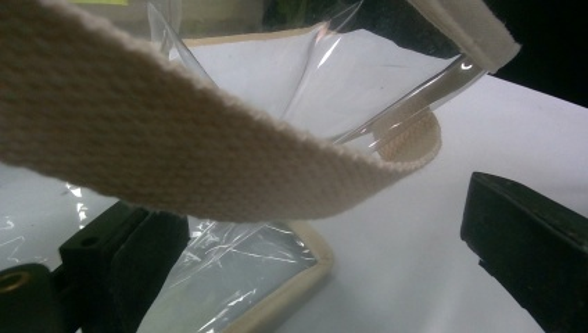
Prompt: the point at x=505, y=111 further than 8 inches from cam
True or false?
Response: True

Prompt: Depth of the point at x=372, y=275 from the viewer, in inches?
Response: Maybe 6.6 inches.

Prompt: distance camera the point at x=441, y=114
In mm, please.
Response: Looks like 368 millimeters.

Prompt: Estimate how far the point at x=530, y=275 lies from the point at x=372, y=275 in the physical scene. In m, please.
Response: They're about 0.109 meters apart.

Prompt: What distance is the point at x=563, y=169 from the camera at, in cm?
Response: It's roughly 30.1 centimeters from the lens.

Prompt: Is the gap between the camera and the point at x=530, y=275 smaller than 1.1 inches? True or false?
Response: False

